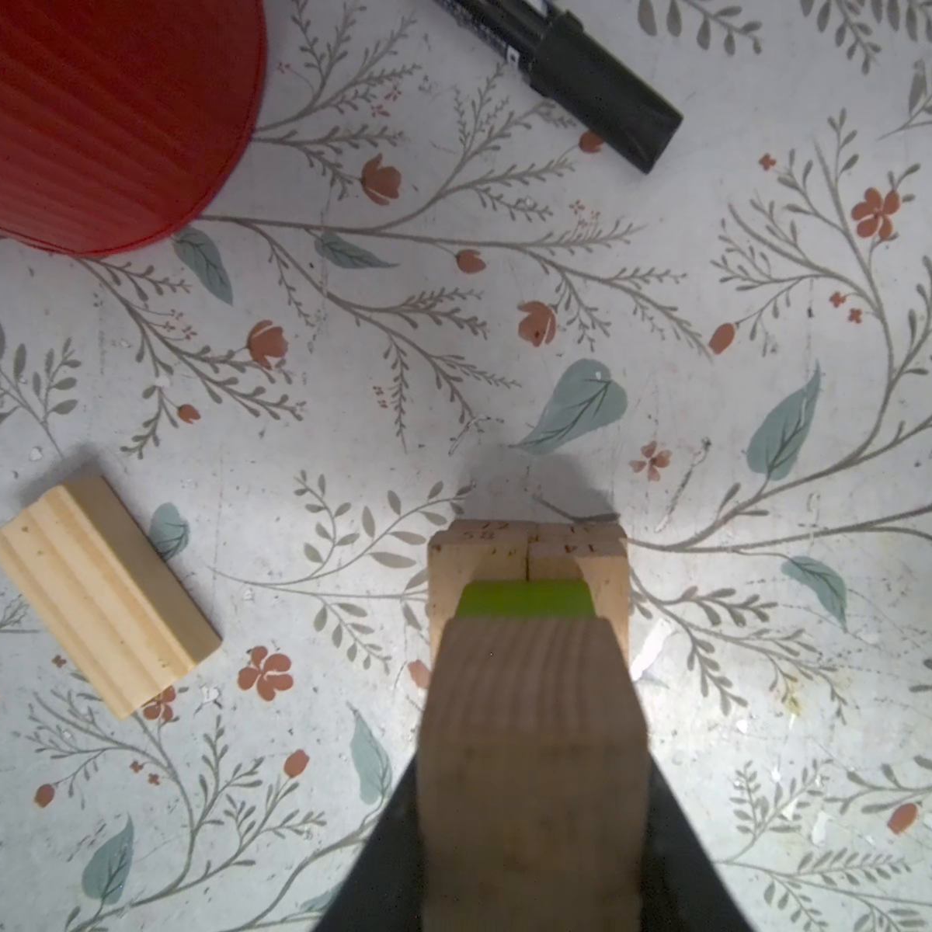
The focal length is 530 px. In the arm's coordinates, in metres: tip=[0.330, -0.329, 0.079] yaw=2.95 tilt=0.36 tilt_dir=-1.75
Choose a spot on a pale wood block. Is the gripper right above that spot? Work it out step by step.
Pale wood block: at (74, 554)
Going straight down, the gripper lands at: (525, 769)
Gap right in the picture ≈ -0.126 m
Gap up in the picture ≈ 0.022 m
Picture right, in the arm's axes = (cos(yaw), sin(yaw)) = (cos(2.95), sin(2.95)) = (-0.982, 0.190)
Picture up, in the arm's axes = (-sin(yaw), cos(yaw)) = (-0.190, -0.982)
Move = gap right × picture right + gap up × picture up = -0.126 × (-0.982, 0.190) + 0.022 × (-0.190, -0.982) = (0.120, -0.046) m
Goal = tip + move = (0.330, -0.329) + (0.120, -0.046) = (0.450, -0.375) m
Distance to move = √(0.120² + (-0.046)²) = 0.129 m
Lined up (within 0.02 m)? 0.129 ≥ 0.02, so no
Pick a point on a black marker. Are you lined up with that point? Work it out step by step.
Black marker: at (536, 33)
Going straight down, the gripper lands at: (525, 769)
Gap right in the picture ≈ 0.003 m
Gap up in the picture ≈ 0.144 m
Picture right, in the arm's axes = (cos(yaw), sin(yaw)) = (cos(2.95), sin(2.95)) = (-0.982, 0.190)
Picture up, in the arm's axes = (-sin(yaw), cos(yaw)) = (-0.190, -0.982)
Move = gap right × picture right + gap up × picture up = 0.003 × (-0.982, 0.190) + 0.144 × (-0.190, -0.982) = (-0.030, -0.141) m
Goal = tip + move = (0.330, -0.329) + (-0.030, -0.141) = (0.300, -0.470) m
Distance to move = √((-0.030)² + (-0.141)²) = 0.144 m
Lined up (within 0.02 m)? 0.144 ≥ 0.02, so no
